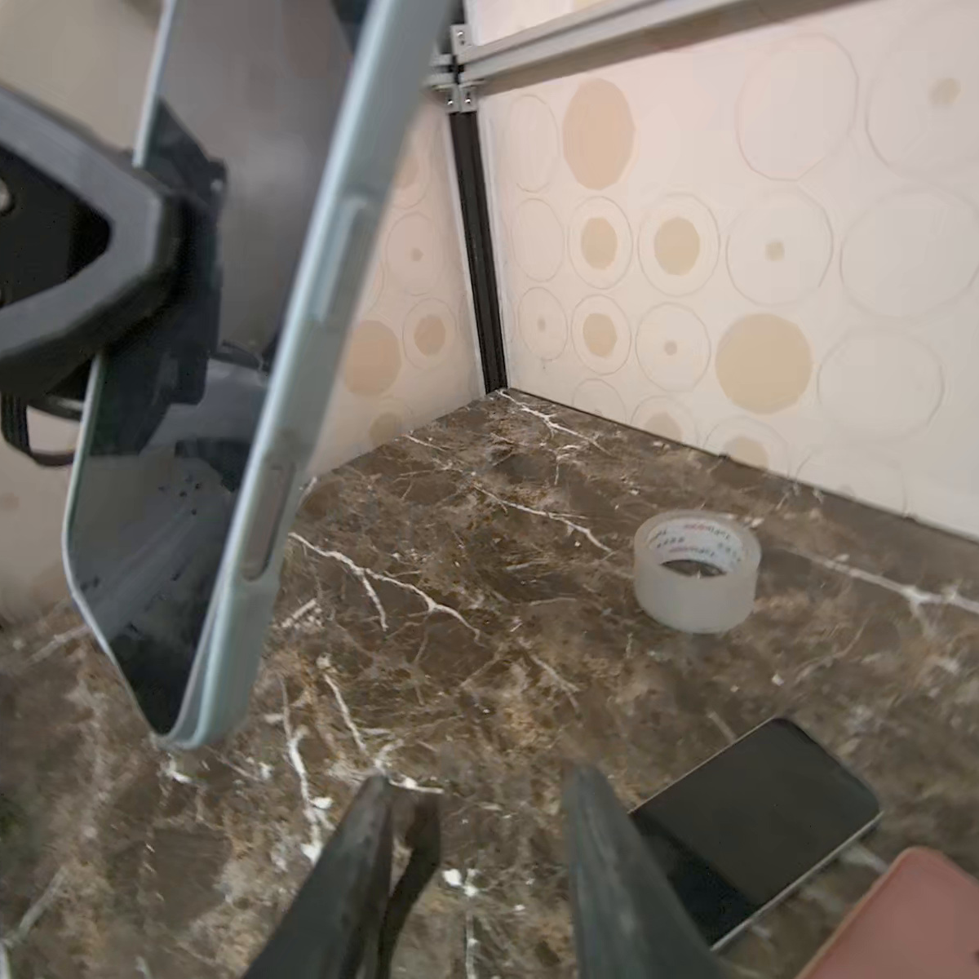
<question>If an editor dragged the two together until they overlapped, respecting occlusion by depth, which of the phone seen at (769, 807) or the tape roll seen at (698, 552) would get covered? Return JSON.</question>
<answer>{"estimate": "the tape roll"}</answer>
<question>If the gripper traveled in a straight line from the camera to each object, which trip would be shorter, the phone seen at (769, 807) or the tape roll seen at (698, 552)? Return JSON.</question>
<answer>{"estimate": "the phone"}</answer>
